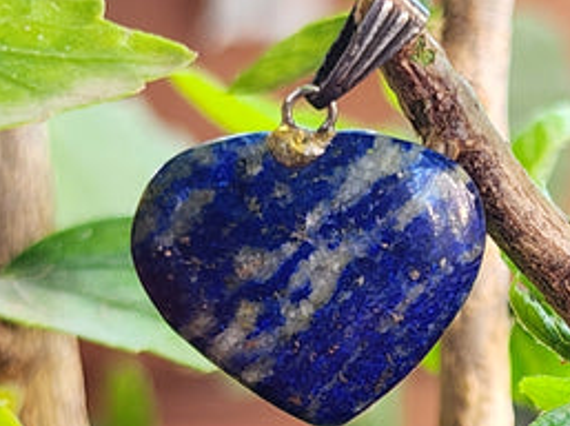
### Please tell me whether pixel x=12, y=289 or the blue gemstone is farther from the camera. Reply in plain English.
My answer is pixel x=12, y=289.

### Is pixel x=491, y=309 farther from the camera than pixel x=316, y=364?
yes

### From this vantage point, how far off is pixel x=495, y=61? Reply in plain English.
Pixel x=495, y=61 sits about 182 millimeters away.

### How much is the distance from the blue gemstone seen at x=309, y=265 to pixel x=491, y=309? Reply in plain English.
About 47 millimeters.

